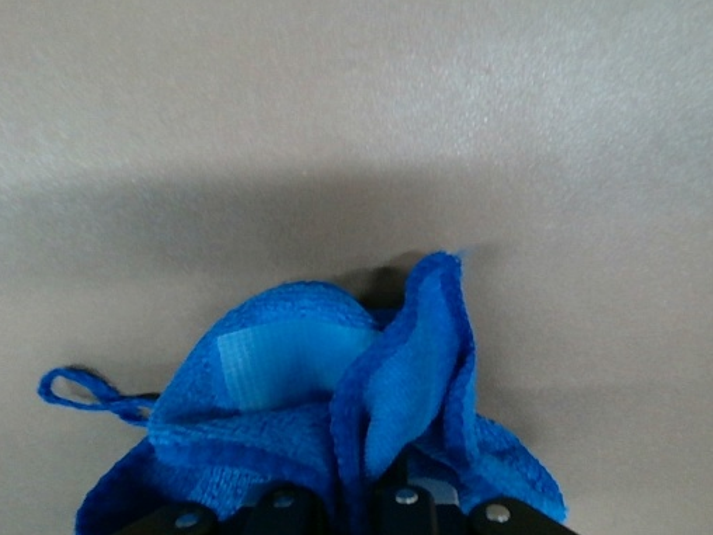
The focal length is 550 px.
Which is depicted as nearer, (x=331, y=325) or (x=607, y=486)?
(x=331, y=325)

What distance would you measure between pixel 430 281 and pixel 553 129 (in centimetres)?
5.3

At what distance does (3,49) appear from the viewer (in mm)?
154

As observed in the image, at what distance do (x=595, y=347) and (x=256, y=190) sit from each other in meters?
0.11

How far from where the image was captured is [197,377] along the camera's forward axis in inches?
5.42

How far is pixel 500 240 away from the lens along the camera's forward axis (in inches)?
5.89

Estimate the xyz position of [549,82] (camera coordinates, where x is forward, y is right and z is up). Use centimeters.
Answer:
(14.0, 5.1, 4.9)

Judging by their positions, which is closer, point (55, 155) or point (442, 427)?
point (442, 427)

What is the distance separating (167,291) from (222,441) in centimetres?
5.4

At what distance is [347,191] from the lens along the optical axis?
15.1 centimetres

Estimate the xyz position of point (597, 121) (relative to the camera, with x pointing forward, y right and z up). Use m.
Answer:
(0.141, 0.065, 0.039)

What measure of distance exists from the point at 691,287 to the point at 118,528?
16.3 centimetres

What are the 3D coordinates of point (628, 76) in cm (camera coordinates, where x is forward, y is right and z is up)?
(13.8, 7.2, 5.1)

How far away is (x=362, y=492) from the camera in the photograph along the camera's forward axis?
12.0 cm

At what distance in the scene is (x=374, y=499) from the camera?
0.12m

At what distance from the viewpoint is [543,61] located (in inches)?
5.47

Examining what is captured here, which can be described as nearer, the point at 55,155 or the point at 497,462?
the point at 497,462

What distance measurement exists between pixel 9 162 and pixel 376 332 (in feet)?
0.38

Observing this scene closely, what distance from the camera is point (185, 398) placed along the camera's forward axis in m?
0.14

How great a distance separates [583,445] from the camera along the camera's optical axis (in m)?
0.16

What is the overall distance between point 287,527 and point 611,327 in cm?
10.3
